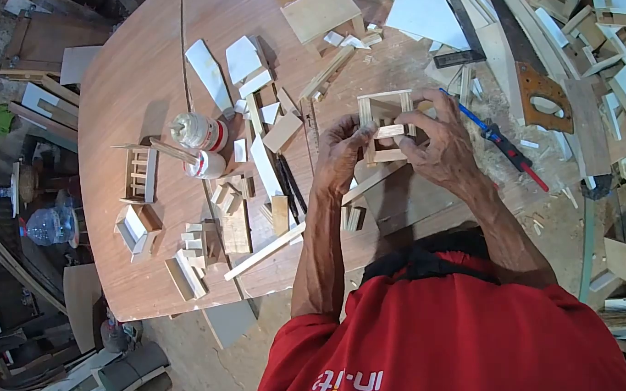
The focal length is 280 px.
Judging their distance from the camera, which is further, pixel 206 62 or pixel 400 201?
pixel 206 62

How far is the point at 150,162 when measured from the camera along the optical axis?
73.2 cm

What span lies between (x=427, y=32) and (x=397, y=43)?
72 millimetres

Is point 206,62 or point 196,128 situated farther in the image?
point 206,62

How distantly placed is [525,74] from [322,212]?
1.531 feet

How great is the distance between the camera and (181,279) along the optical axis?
693 millimetres

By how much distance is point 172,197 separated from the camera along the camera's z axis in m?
0.727

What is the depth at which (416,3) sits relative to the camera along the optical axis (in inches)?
19.01

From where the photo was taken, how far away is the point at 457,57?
0.470 m

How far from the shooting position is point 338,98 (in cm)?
56.8

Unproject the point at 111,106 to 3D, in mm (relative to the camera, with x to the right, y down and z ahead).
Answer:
(-844, -349, 894)

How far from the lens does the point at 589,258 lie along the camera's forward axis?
0.924 metres

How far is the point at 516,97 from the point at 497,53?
0.336ft

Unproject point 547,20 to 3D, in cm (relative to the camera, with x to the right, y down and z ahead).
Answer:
(52.0, -42.0, 38.6)

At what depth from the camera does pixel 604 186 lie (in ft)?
2.834

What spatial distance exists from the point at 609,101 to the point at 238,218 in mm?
918

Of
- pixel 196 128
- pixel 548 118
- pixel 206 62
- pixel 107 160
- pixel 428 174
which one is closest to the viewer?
pixel 428 174

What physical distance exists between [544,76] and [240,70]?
0.661 m

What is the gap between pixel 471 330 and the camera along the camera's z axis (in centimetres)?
20.8

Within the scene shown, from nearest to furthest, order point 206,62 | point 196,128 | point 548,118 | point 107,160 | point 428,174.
point 428,174, point 548,118, point 196,128, point 206,62, point 107,160

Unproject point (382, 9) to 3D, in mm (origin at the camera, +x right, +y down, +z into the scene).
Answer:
(141, -430, 534)

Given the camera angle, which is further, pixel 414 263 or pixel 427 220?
pixel 427 220

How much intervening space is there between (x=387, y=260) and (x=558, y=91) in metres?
0.482
